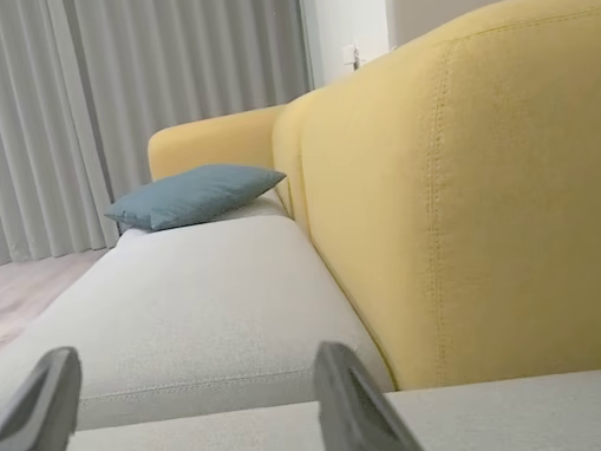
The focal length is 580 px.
Which is at less depth: the surface at (78, 23) or the surface at (526, 57)?

The surface at (526, 57) is closer to the camera.

The surface at (389, 345) is how far from the camera?

That's 72.4 centimetres.

What distance separates the surface at (543, 10) from the camera?

Somewhere near 60.0 centimetres.

Depth reading at the surface at (5, 370)?

About 70.6 centimetres from the camera.

